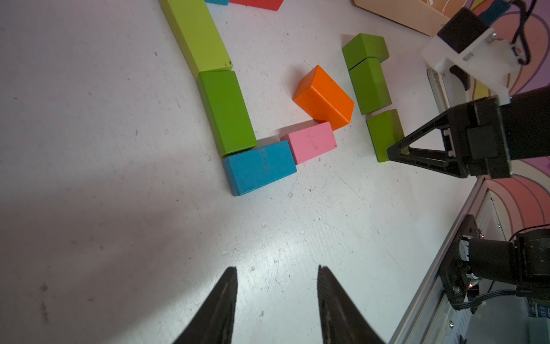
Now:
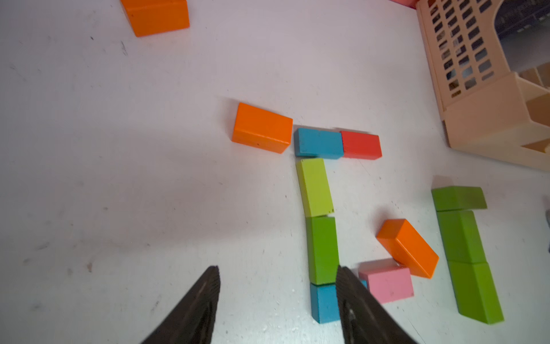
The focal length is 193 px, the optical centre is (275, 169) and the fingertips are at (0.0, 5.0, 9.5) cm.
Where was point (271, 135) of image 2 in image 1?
out of view
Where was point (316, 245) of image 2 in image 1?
[215, 107]
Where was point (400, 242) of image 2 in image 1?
[315, 89]
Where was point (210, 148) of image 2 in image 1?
out of view
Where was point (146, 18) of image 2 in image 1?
out of view
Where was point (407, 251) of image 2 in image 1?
[324, 98]
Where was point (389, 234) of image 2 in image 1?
[305, 87]
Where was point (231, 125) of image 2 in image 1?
out of view
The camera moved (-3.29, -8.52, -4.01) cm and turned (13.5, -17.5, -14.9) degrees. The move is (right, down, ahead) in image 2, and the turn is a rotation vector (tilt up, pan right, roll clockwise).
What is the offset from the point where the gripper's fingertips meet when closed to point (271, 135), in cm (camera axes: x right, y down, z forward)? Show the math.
Match in image 1: out of view, so can't triangulate
Depth: about 19.6 cm
Right of the camera: about -0.5 cm
Down from the camera: about -3.2 cm
Offset = (right, down, depth) - fingertips = (-0.5, -3.2, 19.6) - (0.0, 5.0, 9.5) = (-0.5, -8.2, 10.1) cm
Would closing now pinch that exact spot? no
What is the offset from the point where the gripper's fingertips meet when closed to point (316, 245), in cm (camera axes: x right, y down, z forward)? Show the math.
Match in image 1: (215, 107)
Lens distortion: small, but non-square pixels can throw off triangulation
Depth: about 19.8 cm
Right of the camera: about 4.1 cm
Down from the camera: about 7.3 cm
Offset = (right, down, depth) - fingertips = (4.1, 7.3, 19.8) - (0.0, 5.0, 9.5) = (4.1, 2.3, 10.3) cm
Would closing now pinch that exact spot? no
